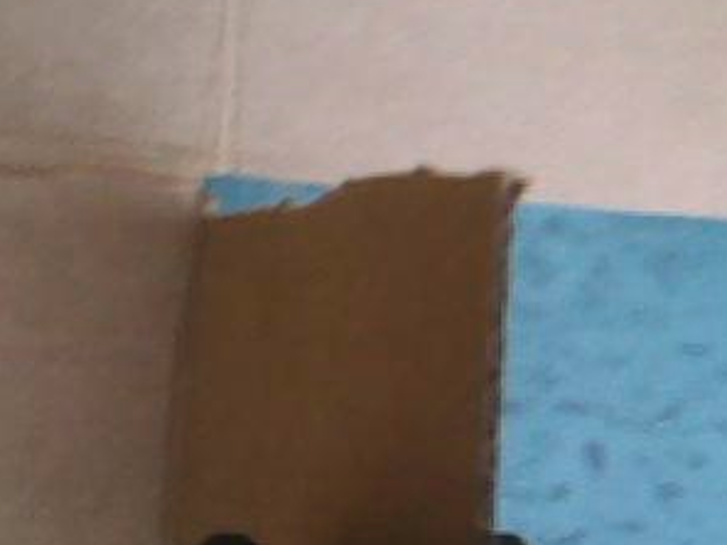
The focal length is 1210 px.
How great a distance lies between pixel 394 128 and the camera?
18.3 cm

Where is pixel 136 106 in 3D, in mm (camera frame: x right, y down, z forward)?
(-32, -23, 168)

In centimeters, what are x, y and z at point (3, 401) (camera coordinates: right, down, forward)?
(-5.1, 1.8, 17.1)

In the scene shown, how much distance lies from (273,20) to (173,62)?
0.016 metres

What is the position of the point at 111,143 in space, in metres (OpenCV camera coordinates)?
(-0.035, -0.018, 0.169)

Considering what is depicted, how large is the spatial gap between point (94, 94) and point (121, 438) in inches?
1.97

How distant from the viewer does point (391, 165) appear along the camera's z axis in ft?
0.605

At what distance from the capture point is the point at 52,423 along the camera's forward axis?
0.570 ft

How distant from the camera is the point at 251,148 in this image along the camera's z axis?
0.177 metres

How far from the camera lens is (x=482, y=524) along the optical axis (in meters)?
0.103

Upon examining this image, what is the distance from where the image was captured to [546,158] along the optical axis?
19.2 centimetres

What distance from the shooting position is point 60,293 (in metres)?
0.171

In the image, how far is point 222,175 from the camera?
0.176m

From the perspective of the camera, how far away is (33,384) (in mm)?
172
